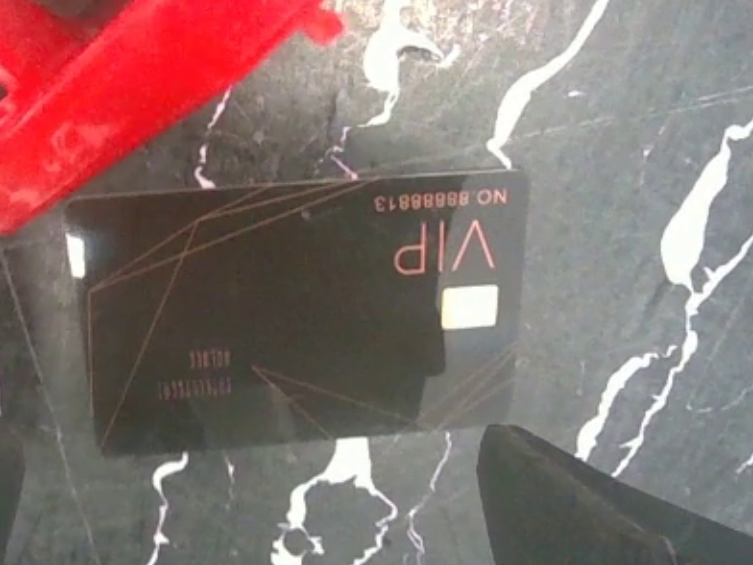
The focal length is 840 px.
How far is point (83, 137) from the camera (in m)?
0.084
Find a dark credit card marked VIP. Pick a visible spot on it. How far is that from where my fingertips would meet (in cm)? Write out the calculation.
Where the fingertips would meet: pixel (248, 446), depth ≈ 14.9 cm
Dark credit card marked VIP: pixel (300, 306), depth ≈ 16.0 cm
Ahead = object depth - fingertip depth = 16.0 - 14.9 = 1.1 cm
Right of the fingertips ≈ 1.0 cm
Down from the fingertips ≈ -2.5 cm
Distance = √(ahead² + right² + down²) = √(1.1² + 1.0² + (-2.5)²) = 2.9 cm
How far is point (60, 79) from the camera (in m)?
0.077
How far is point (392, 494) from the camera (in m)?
0.179
